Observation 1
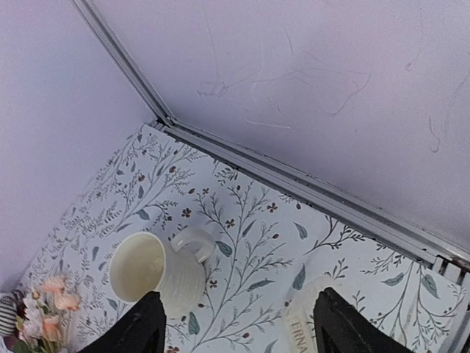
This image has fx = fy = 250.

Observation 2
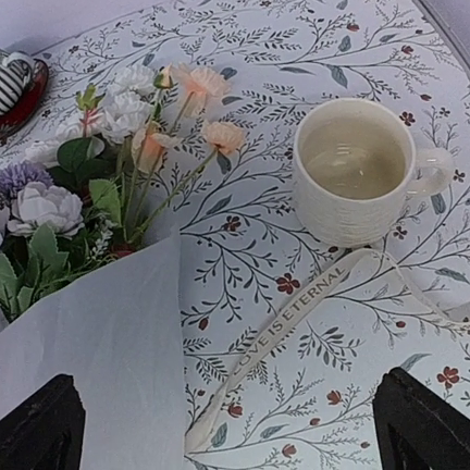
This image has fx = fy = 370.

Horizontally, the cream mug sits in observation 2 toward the right.
